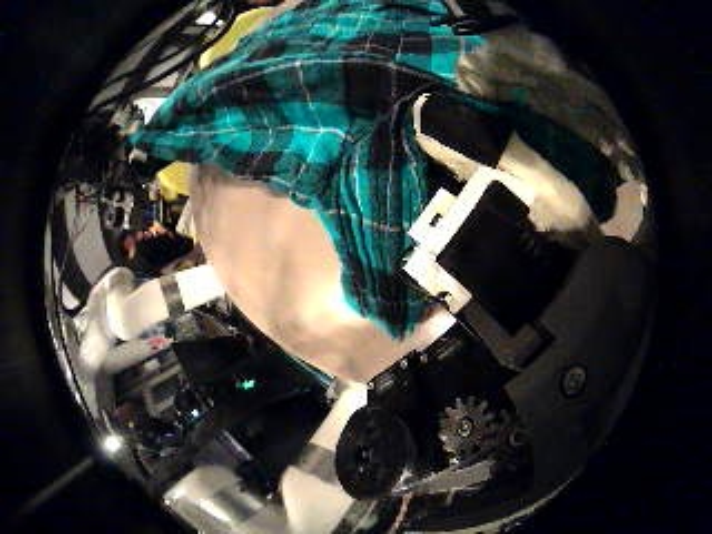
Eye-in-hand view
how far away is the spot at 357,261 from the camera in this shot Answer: Approx. 3.3 inches.
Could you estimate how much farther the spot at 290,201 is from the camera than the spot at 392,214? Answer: Approx. 2.9 inches.
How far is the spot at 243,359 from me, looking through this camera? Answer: Approx. 10.9 inches.
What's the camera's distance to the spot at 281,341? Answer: Approx. 7.9 inches.
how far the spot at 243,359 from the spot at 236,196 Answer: Approx. 12.1 inches.
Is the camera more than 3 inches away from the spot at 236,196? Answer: Yes.
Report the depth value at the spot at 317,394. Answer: Approx. 11.6 inches.
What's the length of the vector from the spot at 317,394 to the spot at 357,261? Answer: Approx. 14.2 inches.
